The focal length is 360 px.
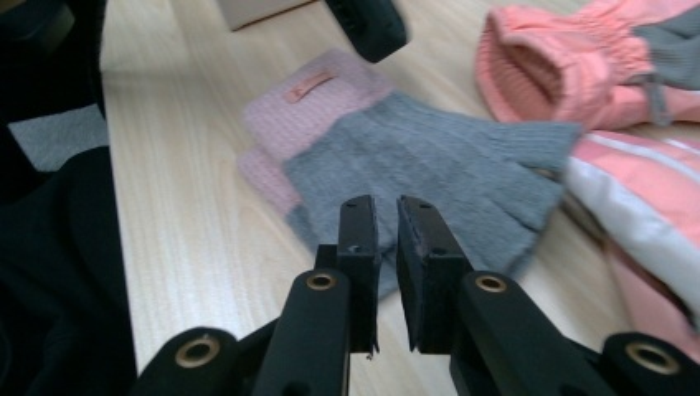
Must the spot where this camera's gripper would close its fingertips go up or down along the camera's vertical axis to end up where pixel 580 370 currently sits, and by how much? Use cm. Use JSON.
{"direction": "down", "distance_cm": 1.6}

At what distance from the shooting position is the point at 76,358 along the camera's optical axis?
0.234 metres

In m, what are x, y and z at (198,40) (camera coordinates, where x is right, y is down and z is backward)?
(-0.134, -0.141, -0.319)

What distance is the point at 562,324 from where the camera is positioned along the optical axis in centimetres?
14.8

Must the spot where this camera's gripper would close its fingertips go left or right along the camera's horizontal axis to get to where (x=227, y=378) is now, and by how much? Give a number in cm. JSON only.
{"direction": "left", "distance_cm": 2.6}

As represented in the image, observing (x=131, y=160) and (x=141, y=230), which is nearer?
(x=141, y=230)

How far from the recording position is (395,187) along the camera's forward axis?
17.6 centimetres

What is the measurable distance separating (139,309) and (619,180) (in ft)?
0.704

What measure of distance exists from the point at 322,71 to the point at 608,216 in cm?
17.7

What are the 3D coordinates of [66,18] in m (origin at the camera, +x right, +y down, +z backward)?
(-0.228, -0.145, -0.288)

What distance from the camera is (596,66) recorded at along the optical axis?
0.558 ft

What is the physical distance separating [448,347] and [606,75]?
0.167 m

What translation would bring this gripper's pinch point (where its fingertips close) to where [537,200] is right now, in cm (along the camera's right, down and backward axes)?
(6.8, -0.5, -3.4)

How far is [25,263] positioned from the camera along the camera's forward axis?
27.0cm

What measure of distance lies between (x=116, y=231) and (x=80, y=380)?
105mm

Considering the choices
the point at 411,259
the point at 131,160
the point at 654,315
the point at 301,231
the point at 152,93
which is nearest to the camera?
the point at 411,259

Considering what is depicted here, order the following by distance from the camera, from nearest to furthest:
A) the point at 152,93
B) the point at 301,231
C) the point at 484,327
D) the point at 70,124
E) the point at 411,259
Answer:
the point at 484,327, the point at 411,259, the point at 301,231, the point at 152,93, the point at 70,124

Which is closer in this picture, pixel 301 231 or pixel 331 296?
pixel 331 296

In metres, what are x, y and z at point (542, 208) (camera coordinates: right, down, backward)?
(0.078, 0.004, -0.144)

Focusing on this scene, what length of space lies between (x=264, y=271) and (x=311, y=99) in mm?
110

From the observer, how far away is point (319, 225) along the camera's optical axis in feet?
0.579

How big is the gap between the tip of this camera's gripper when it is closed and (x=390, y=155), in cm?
7.5

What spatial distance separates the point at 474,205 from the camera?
162 mm

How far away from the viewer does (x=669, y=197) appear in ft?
0.399

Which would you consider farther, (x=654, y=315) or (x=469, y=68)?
(x=469, y=68)

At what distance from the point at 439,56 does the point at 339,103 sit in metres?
0.098

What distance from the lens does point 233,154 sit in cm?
22.9
